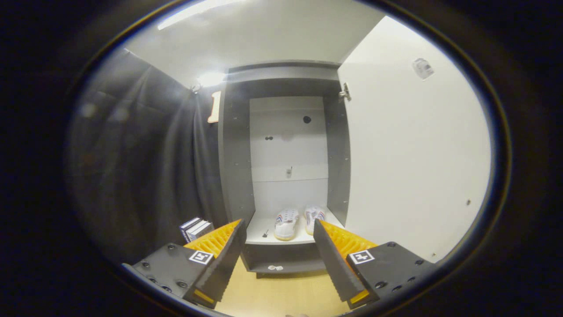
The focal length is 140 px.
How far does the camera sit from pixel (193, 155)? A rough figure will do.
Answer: about 0.91 m
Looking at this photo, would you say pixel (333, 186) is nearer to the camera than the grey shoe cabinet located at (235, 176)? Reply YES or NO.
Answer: NO
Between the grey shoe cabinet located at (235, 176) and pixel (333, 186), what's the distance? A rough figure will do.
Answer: about 0.39 m
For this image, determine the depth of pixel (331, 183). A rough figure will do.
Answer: about 0.59 m
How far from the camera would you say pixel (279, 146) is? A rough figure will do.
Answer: about 0.65 m
